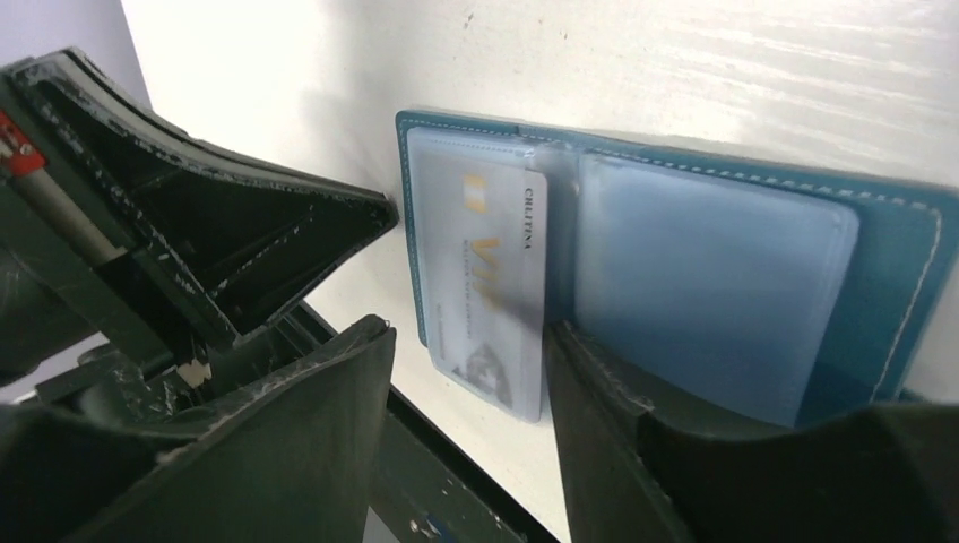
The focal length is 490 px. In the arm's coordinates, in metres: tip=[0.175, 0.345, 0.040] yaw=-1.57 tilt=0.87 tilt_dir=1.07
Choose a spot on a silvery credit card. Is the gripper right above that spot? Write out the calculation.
Silvery credit card: at (477, 197)
Where the gripper would land: (502, 310)
Error right in the image ≈ -0.013 m
Error up in the image ≈ 0.035 m
Image right, in the arm's axes = (cos(yaw), sin(yaw)) = (cos(-1.57), sin(-1.57)) = (0.001, -1.000)
Image up, in the arm's axes = (-sin(yaw), cos(yaw)) = (1.000, 0.001)
Move = error right × image right + error up × image up = -0.013 × (0.001, -1.000) + 0.035 × (1.000, 0.001) = (0.035, 0.013) m
Goal = tip + move = (0.175, 0.345) + (0.035, 0.013) = (0.210, 0.358) m
Distance to move = √(0.035² + 0.013²) = 0.037 m
Lined up (within 0.02 m)? 0.037 ≥ 0.02, so no
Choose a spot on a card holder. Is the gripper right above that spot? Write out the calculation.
Card holder: at (883, 259)
Where the gripper would land: (502, 310)
Error right in the image ≈ 0.084 m
Error up in the image ≈ 0.048 m
Image right, in the arm's axes = (cos(yaw), sin(yaw)) = (cos(-1.57), sin(-1.57)) = (0.001, -1.000)
Image up, in the arm's axes = (-sin(yaw), cos(yaw)) = (1.000, 0.001)
Move = error right × image right + error up × image up = 0.084 × (0.001, -1.000) + 0.048 × (1.000, 0.001) = (0.048, -0.084) m
Goal = tip + move = (0.175, 0.345) + (0.048, -0.084) = (0.223, 0.261) m
Distance to move = √(0.048² + (-0.084)²) = 0.097 m
Lined up (within 0.02 m)? 0.097 ≥ 0.02, so no
